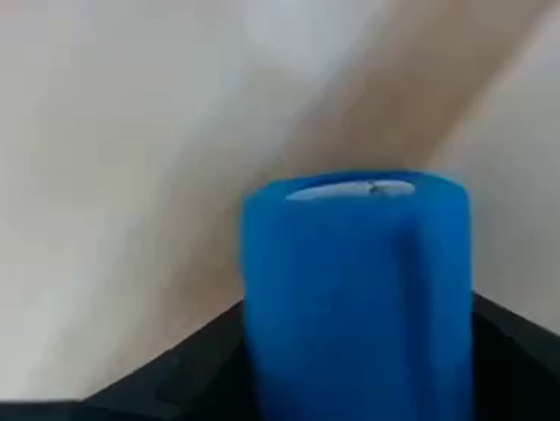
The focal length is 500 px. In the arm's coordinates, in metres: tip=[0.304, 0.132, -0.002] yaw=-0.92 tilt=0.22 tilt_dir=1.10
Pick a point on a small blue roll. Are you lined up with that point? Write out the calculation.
Small blue roll: at (355, 320)
Spot straight below the gripper: (366, 311)
Gap right in the picture ≈ -0.001 m
Gap up in the picture ≈ 0.010 m
Picture right, in the arm's axes = (cos(yaw), sin(yaw)) = (cos(-0.92), sin(-0.92)) = (0.606, -0.796)
Picture up, in the arm's axes = (-sin(yaw), cos(yaw)) = (0.796, 0.606)
Move = gap right × picture right + gap up × picture up = -0.001 × (0.606, -0.796) + 0.010 × (0.796, 0.606) = (0.007, 0.007) m
Target = tip + move = (0.304, 0.132) + (0.007, 0.007) = (0.311, 0.139) m
Distance to move = √(0.007² + 0.007²) = 0.010 m
Lined up (within 0.02 m)? 0.010 < 0.02, so yes
